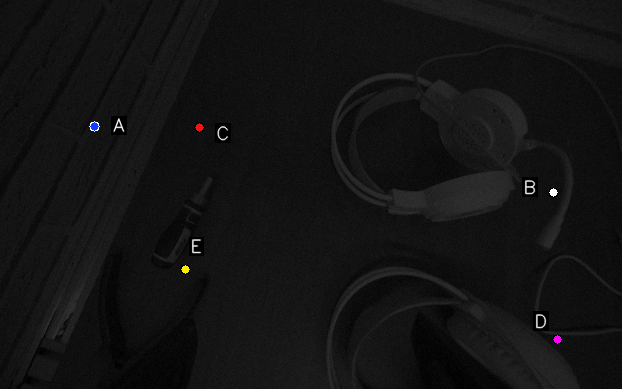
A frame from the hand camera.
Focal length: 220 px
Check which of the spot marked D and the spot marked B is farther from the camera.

the spot marked B

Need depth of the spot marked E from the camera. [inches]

11 in

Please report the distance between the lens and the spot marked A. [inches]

12 in

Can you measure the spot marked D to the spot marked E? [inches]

19 in

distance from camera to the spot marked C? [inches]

13 in

